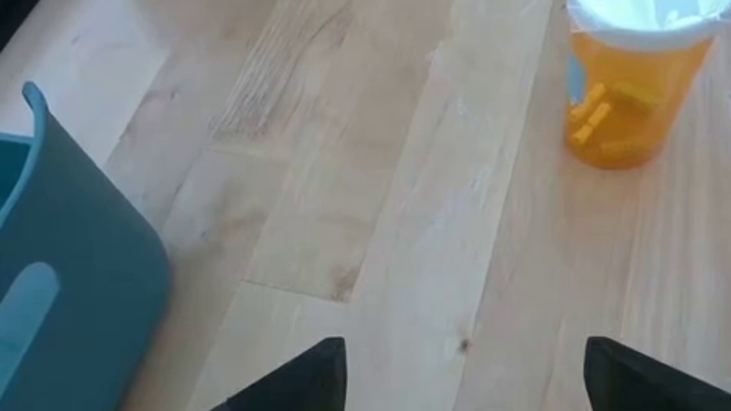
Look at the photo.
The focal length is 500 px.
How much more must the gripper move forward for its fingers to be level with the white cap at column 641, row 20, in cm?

around 4.8 cm

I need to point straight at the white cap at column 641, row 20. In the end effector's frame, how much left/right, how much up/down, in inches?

right by 1.8 in / up by 2.9 in

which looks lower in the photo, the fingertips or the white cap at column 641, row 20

the fingertips

